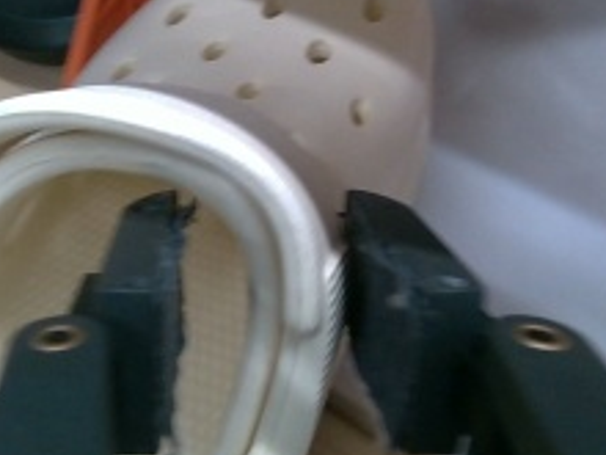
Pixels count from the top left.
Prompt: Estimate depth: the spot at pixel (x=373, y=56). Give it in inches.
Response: It's 5.7 in away.

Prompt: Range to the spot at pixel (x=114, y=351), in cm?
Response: Estimated at 7.1 cm.

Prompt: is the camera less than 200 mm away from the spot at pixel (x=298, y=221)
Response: Yes.

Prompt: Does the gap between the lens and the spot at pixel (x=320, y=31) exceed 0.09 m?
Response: Yes.

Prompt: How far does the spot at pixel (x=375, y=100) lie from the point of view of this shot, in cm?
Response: It's 13.8 cm away.

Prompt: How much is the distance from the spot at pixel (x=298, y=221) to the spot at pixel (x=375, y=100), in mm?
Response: The distance is about 60 mm.

